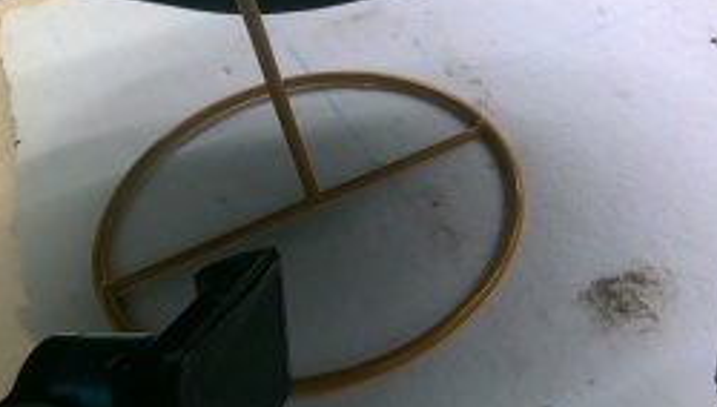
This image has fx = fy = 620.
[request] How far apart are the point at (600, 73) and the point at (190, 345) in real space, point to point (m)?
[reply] 0.257
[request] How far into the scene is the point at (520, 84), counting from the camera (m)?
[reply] 0.284
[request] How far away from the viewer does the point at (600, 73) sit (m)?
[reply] 0.281
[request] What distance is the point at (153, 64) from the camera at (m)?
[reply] 0.344
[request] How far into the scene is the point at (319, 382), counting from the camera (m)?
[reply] 0.192
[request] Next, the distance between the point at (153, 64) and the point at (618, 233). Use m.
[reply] 0.249
